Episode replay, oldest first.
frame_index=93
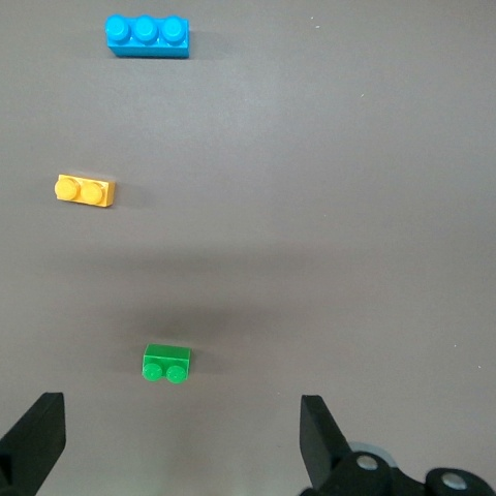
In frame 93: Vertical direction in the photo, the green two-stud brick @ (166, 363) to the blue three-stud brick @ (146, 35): up.
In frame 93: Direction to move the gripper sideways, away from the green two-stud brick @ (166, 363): right.
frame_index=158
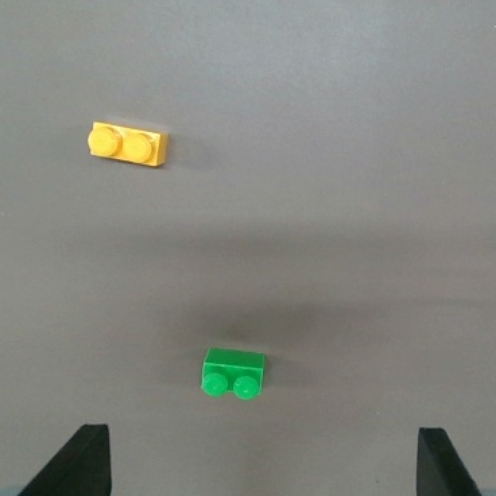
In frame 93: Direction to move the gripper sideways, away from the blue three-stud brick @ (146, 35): right.
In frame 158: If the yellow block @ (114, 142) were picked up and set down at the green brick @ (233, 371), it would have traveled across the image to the right.
